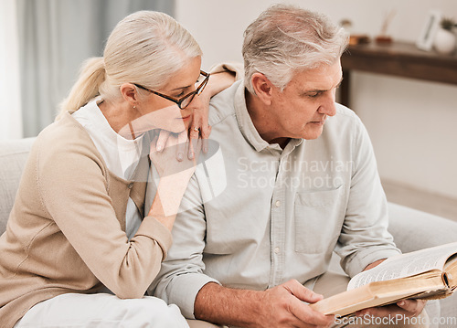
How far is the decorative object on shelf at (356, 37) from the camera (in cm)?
340.6
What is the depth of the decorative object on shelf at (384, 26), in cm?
345.7
